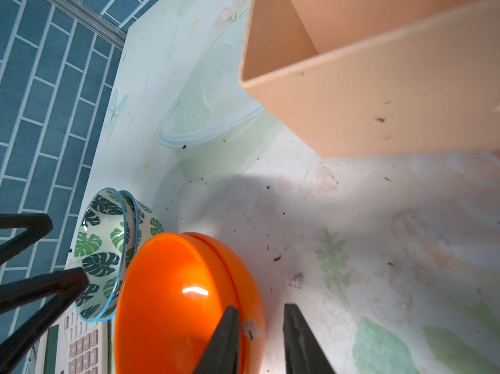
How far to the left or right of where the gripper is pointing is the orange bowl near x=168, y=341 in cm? 6.7 cm to the left.
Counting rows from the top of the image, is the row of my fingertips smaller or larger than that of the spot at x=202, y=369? Smaller.
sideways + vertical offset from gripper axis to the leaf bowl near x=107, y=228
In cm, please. 18.6 cm to the left / 6.8 cm down.
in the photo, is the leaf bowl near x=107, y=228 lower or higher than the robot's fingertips Higher.
